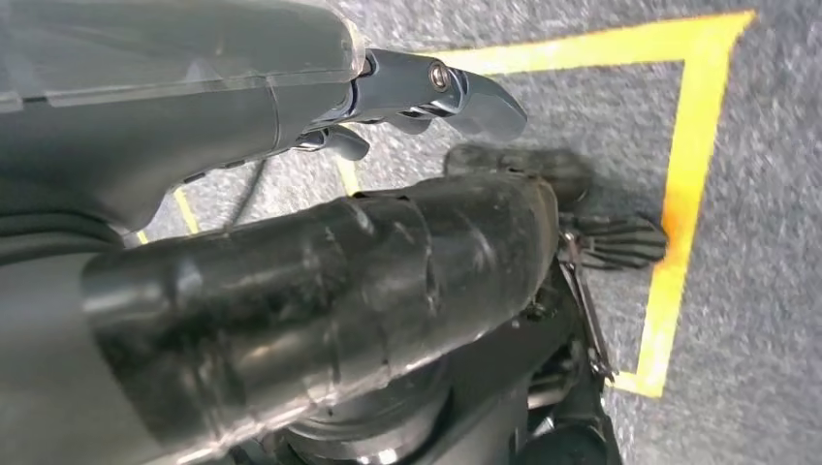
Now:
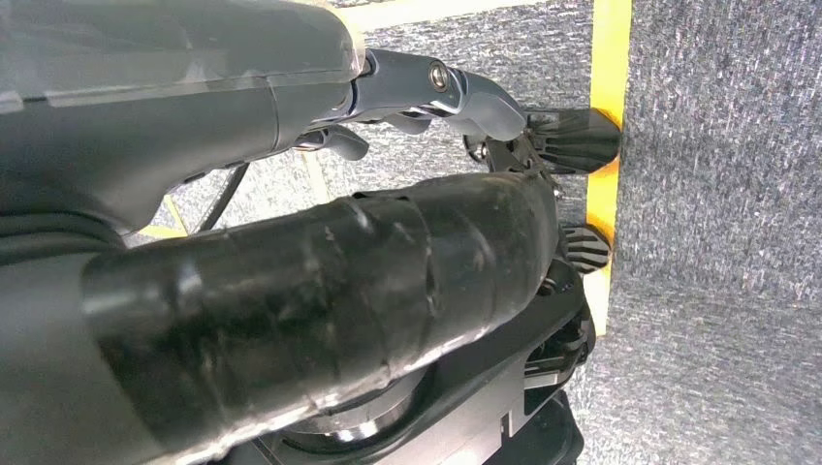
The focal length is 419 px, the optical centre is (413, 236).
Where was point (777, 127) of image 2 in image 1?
out of view
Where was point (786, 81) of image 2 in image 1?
out of view
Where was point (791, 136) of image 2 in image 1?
out of view
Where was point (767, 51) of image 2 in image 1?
out of view
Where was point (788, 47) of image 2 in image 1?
out of view
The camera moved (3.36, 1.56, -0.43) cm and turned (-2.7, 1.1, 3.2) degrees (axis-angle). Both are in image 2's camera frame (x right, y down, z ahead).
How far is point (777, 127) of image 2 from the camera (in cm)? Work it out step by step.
Match in image 1: out of view, so can't triangulate
Depth ≈ 19.0 cm
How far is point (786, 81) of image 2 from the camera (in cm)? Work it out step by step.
Match in image 1: out of view, so can't triangulate
Depth ≈ 18.1 cm
